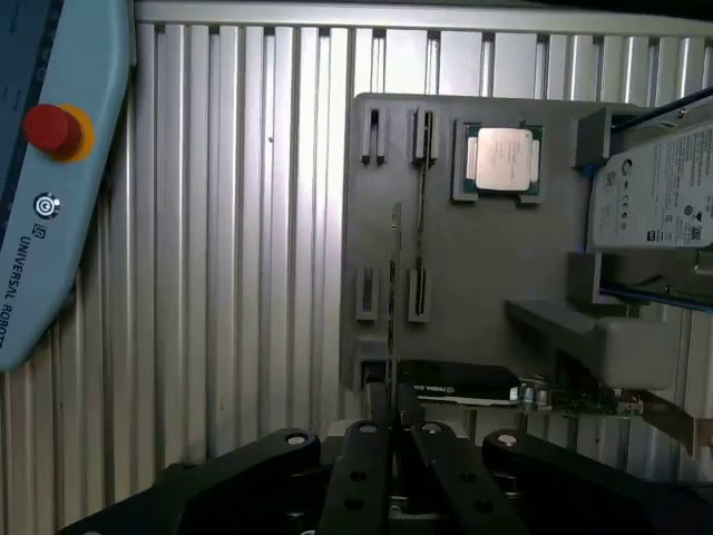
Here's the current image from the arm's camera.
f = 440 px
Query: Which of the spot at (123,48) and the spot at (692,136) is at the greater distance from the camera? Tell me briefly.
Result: The spot at (123,48) is the more distant one.
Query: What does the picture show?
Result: A wrist-camera view of a black gripper over a ribbed metal surface, with a grey fixture holding computer parts and part of a Universal Robots control pendant nearby.
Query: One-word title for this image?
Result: Robotics
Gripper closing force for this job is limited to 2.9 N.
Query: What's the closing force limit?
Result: 2.9 N
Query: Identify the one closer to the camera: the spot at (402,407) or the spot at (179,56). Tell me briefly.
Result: Should be the spot at (402,407).
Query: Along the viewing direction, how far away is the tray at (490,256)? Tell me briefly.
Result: I'd estimate 318 mm.
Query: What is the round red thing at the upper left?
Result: An emergency stop button
